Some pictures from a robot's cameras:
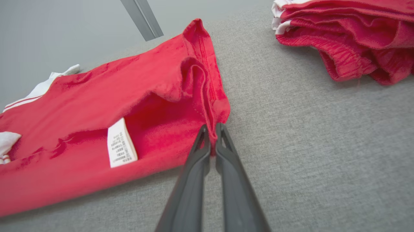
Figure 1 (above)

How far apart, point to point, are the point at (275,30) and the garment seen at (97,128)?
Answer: 24.7 cm
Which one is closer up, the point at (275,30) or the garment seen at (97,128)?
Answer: The garment seen at (97,128)
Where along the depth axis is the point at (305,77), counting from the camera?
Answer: 15.6 cm
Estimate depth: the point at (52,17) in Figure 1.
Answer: 50.4 cm
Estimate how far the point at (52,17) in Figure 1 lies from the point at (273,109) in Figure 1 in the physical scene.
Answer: 75.2 cm
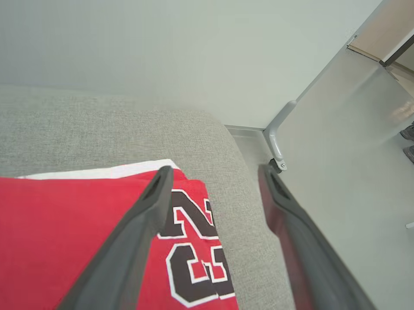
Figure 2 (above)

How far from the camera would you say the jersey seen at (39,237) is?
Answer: 13.1 cm
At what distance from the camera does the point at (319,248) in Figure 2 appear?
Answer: 6.6 cm
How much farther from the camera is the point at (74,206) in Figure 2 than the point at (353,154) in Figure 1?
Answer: 4.4 cm
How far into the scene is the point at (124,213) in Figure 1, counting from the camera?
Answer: 12.7 cm
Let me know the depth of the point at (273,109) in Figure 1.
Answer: 14.4 cm
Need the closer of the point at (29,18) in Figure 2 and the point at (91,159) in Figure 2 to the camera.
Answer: The point at (91,159) in Figure 2
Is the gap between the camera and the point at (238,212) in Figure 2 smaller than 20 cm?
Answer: No
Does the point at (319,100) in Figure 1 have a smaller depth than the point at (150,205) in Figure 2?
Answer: No
